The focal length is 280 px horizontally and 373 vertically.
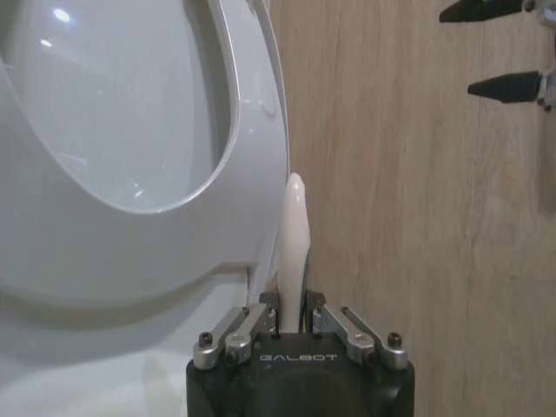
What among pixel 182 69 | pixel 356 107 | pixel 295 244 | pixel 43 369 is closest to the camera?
pixel 295 244

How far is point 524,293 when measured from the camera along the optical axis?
439mm

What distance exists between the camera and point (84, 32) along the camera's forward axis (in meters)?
0.284

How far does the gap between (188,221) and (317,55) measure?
613mm

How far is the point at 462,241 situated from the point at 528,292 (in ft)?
0.343

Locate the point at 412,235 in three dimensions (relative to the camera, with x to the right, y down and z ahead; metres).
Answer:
(0.260, 0.036, 0.557)

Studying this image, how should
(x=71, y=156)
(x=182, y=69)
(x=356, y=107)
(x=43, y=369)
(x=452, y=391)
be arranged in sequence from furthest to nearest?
1. (x=356, y=107)
2. (x=452, y=391)
3. (x=182, y=69)
4. (x=71, y=156)
5. (x=43, y=369)

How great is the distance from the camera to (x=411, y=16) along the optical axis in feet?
1.978

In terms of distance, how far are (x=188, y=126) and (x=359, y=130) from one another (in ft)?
1.409

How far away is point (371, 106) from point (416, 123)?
10.8cm

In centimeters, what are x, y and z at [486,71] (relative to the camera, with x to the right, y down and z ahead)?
(37.2, -18.9, 50.3)

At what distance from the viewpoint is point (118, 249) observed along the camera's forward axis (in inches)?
8.80

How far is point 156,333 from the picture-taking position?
28.2 centimetres

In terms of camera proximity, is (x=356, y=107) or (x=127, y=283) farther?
(x=356, y=107)

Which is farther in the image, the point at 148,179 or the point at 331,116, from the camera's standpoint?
the point at 331,116

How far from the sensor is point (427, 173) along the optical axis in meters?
0.549

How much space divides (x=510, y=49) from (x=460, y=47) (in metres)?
0.077

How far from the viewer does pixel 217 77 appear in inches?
13.93

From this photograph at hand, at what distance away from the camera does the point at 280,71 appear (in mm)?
405

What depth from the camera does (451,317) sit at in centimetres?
50.0

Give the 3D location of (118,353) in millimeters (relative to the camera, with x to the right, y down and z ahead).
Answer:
(-150, 98, 259)

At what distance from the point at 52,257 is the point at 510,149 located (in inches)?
24.32

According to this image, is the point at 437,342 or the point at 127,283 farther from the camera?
the point at 437,342
